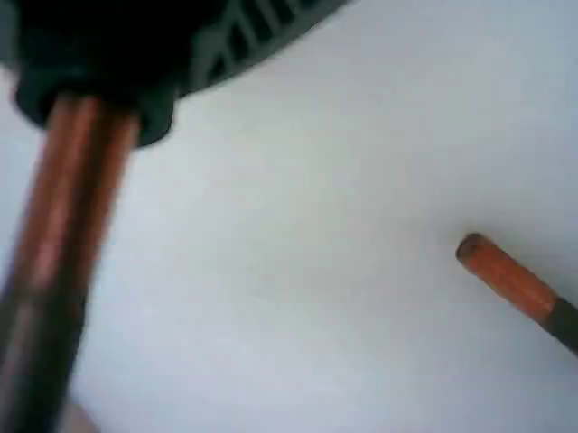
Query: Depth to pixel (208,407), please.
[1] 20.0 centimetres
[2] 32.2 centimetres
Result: [1] 20.0 centimetres
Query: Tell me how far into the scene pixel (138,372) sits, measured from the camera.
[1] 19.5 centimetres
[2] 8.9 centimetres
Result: [1] 19.5 centimetres
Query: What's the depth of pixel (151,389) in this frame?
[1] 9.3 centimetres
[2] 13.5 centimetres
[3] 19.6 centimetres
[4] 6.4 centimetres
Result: [3] 19.6 centimetres
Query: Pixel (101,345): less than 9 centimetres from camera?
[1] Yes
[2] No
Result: [2] No
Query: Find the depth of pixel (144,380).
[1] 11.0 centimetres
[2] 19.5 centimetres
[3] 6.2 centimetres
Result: [2] 19.5 centimetres
